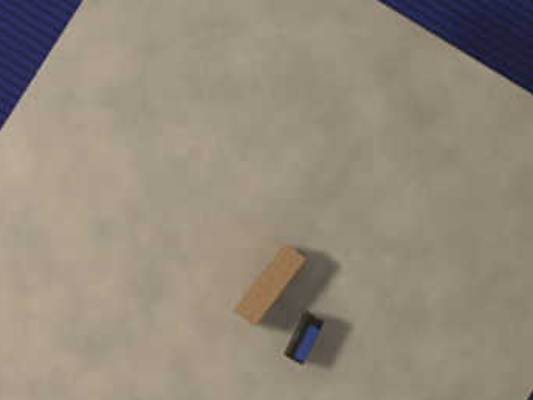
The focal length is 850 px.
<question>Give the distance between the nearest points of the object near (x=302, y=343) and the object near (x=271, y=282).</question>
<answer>4 cm</answer>
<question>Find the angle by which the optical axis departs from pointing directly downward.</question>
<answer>7°</answer>
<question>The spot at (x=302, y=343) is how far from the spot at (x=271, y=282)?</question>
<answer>7 cm</answer>
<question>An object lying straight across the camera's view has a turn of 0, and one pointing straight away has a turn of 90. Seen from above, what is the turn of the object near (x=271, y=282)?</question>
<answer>53°</answer>
